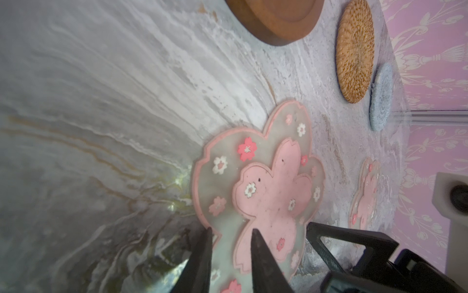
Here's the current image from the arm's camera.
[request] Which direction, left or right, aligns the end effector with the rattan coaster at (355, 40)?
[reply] Right.
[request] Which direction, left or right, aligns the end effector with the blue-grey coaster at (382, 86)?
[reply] Right.
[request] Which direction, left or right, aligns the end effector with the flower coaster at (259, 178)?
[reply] Right.
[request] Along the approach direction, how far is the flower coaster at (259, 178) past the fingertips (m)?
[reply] Approximately 0.033 m.
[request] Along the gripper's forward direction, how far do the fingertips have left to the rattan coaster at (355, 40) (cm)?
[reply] The rattan coaster at (355, 40) is 15.1 cm ahead.
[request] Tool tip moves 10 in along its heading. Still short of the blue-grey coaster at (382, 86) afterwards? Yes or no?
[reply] no
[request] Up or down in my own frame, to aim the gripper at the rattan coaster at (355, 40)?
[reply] The gripper should go up.
